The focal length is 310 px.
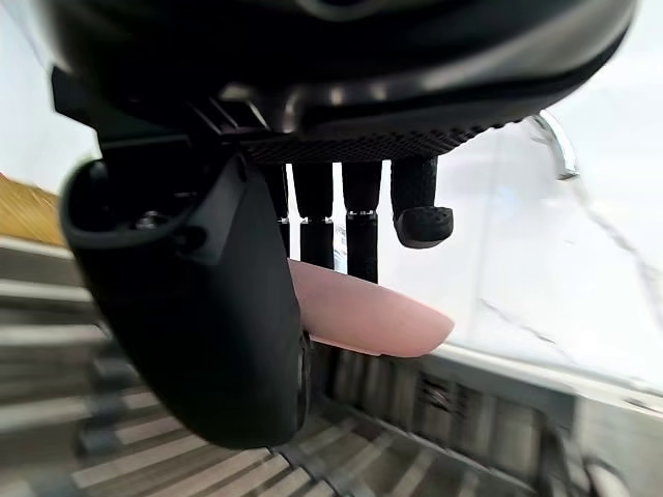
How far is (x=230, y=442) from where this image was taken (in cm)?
7.0

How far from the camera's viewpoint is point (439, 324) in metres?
0.123

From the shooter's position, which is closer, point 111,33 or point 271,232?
point 111,33

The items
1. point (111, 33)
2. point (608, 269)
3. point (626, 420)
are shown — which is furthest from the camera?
point (608, 269)

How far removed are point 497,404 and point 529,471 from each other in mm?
41

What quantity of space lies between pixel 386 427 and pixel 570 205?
1.095ft

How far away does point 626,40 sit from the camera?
381 millimetres

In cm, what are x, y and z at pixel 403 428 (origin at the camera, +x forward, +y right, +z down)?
(24.2, 5.0, 13.6)

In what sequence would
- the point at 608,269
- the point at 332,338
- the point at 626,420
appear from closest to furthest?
the point at 332,338, the point at 626,420, the point at 608,269

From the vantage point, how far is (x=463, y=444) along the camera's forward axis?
22.1cm

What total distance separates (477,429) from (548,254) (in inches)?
9.81

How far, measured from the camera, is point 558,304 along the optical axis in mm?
357

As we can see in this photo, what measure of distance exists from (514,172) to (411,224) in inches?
14.36

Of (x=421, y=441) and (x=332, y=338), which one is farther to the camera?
(x=421, y=441)

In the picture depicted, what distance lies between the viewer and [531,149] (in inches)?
16.01

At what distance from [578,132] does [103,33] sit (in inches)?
19.43

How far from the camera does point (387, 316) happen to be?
0.351ft

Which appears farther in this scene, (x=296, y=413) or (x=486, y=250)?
(x=486, y=250)

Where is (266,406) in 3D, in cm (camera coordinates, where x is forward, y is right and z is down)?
(6.7, -1.6, 3.3)

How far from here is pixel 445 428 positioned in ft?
0.750

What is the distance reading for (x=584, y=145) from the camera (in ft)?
1.248

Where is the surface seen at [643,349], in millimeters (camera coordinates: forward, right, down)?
(314, 311, 99)

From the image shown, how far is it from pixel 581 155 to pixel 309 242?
40.8 cm
